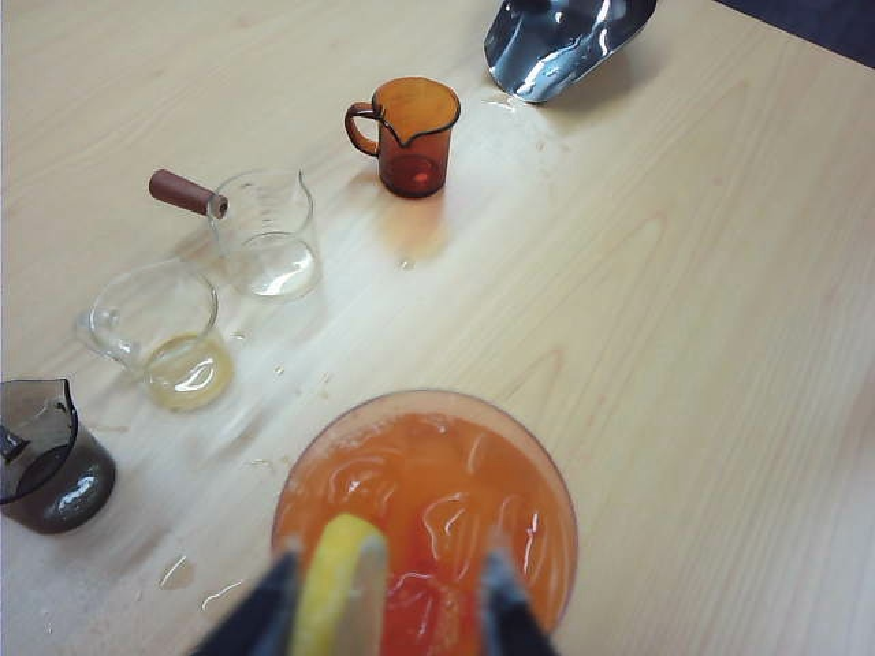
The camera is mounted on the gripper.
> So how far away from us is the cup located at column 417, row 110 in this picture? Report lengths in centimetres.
42.4 centimeters
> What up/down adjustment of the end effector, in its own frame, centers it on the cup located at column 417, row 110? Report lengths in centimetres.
up: 0.5 centimeters
